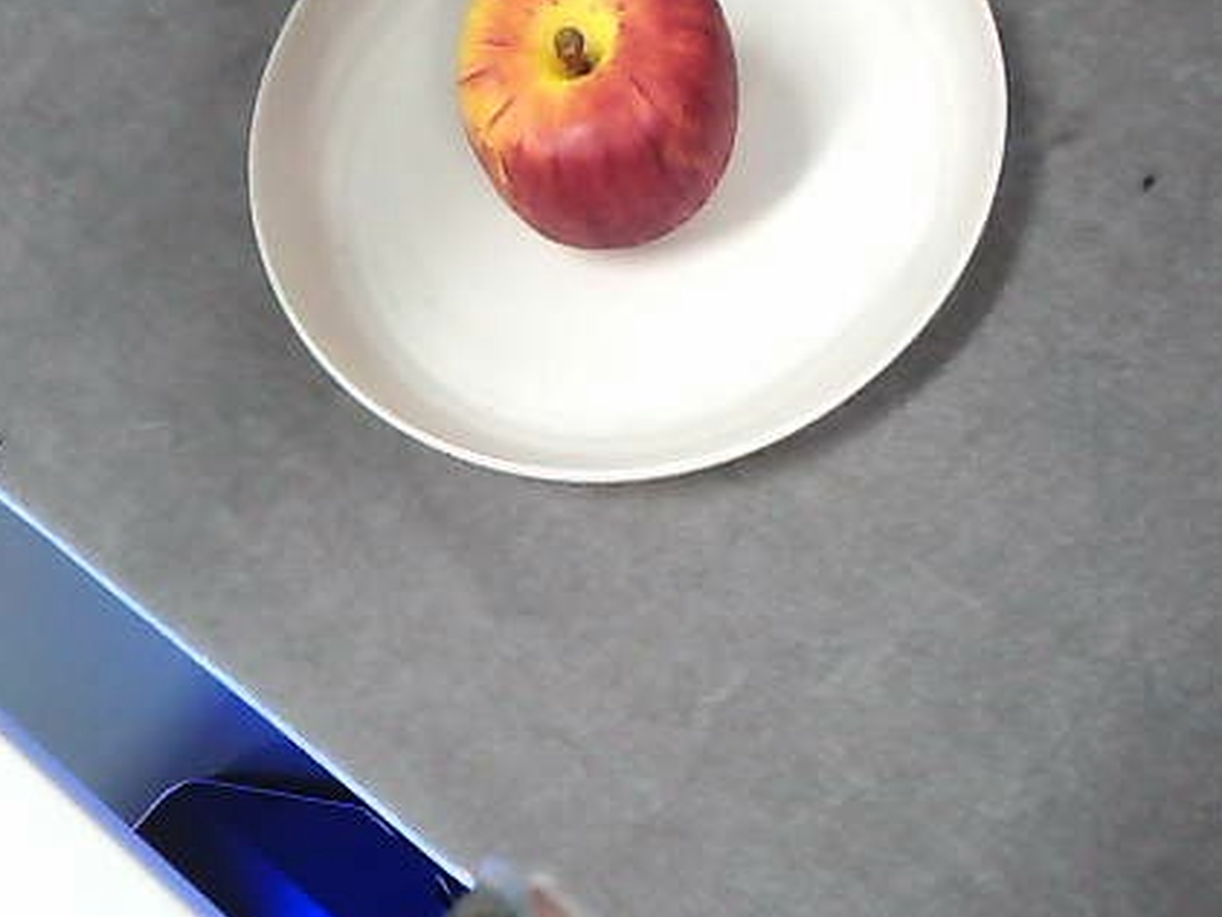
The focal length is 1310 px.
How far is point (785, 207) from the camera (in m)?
0.358
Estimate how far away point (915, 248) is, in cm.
33.8
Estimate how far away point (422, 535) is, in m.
0.359
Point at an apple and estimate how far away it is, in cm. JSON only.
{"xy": [599, 97], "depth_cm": 30.6}
